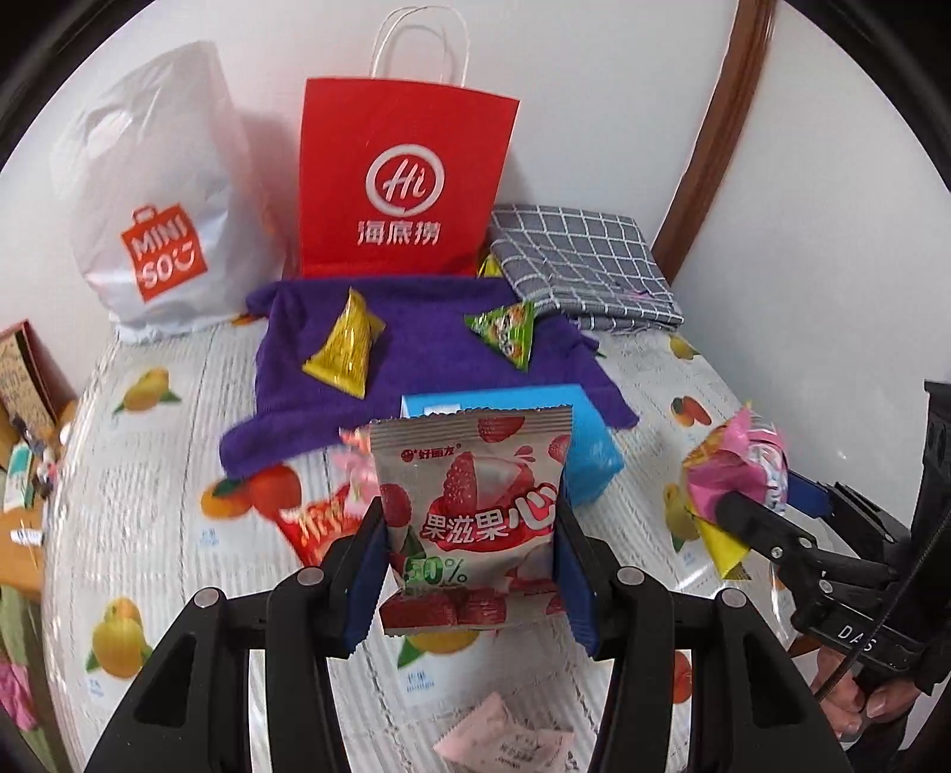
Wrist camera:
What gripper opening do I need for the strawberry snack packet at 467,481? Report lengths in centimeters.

5.1 centimetres.

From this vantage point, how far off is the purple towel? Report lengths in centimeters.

38.1 centimetres.

